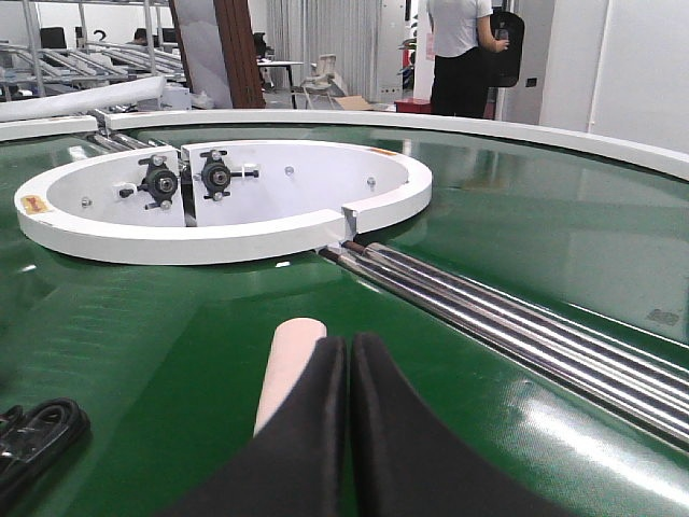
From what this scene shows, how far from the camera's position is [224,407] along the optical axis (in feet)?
1.269

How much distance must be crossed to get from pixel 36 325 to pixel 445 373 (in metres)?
0.369

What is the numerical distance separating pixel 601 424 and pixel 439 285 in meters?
0.229

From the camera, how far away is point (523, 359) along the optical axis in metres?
0.448

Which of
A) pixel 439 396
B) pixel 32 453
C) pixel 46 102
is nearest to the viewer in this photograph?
pixel 32 453

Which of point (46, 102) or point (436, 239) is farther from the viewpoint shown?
point (46, 102)

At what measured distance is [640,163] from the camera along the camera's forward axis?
1107 millimetres

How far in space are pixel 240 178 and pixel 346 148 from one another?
0.232 m

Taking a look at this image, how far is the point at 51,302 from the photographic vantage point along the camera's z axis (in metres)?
0.532

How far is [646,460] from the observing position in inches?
13.61

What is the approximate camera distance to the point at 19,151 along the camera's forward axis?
1.205m

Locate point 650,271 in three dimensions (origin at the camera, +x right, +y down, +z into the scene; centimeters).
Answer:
(34.8, 3.4, 61.8)

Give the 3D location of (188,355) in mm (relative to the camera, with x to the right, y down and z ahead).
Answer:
(-132, 96, 448)

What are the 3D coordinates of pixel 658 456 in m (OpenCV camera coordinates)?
(0.202, 0.139, 0.349)

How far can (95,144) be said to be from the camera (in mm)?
1293

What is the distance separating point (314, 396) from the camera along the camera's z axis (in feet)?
0.307

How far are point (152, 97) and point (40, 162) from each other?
816 mm

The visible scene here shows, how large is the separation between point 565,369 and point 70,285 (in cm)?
49.1

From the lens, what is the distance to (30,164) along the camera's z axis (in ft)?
3.583

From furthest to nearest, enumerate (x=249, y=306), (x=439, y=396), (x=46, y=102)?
(x=46, y=102)
(x=249, y=306)
(x=439, y=396)

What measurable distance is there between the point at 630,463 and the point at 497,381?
0.102 meters

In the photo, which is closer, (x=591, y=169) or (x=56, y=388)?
(x=56, y=388)

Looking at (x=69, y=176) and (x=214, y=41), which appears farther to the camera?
(x=214, y=41)
